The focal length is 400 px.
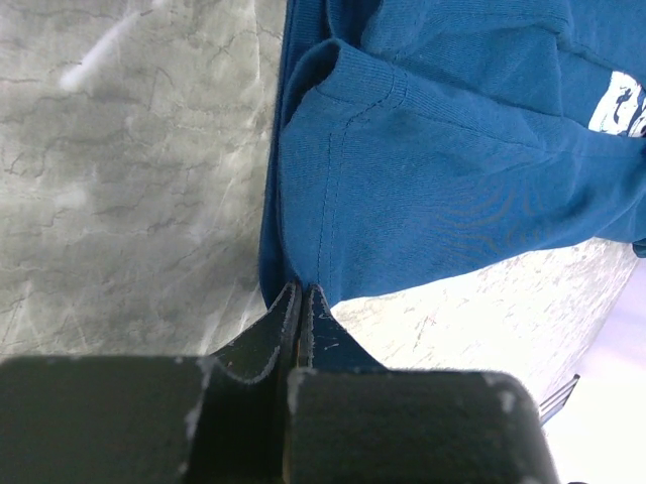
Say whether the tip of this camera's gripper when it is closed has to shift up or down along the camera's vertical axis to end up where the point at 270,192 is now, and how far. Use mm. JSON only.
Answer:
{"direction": "up", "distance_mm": 36}

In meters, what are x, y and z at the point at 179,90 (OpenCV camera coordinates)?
(-0.038, -0.041, 0.105)

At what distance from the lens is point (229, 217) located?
131 millimetres

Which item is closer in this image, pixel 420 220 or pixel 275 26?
pixel 275 26

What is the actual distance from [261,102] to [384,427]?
11.0 centimetres

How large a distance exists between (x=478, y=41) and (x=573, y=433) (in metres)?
0.869

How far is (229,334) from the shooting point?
0.154 m

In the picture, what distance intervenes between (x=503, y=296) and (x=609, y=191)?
10.8 cm

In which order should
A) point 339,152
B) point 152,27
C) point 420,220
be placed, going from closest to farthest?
1. point 152,27
2. point 339,152
3. point 420,220

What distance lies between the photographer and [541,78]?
19.0cm

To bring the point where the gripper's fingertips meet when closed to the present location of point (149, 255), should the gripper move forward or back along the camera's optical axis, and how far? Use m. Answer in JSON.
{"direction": "back", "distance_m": 0.030}

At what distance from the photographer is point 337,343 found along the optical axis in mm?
88

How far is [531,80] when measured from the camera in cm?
18.8

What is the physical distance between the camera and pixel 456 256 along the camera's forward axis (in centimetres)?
21.5

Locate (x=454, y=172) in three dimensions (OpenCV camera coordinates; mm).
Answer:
(63, -34, 188)

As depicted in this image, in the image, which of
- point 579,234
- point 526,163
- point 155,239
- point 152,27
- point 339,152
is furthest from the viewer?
point 579,234

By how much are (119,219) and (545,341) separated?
502 millimetres

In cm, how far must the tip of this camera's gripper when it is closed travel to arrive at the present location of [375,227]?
4.6

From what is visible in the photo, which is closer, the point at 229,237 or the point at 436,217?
the point at 229,237

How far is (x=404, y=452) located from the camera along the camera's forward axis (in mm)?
29

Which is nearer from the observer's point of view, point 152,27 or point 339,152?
point 152,27

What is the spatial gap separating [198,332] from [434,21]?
14.1cm

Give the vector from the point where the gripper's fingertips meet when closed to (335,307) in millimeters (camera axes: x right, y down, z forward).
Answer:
(13, 12, 38)

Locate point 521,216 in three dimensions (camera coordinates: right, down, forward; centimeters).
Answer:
(12.1, -1.7, 23.8)

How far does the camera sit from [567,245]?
0.288m

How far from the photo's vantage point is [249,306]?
0.153 m

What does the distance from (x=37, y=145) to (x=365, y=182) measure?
108 millimetres
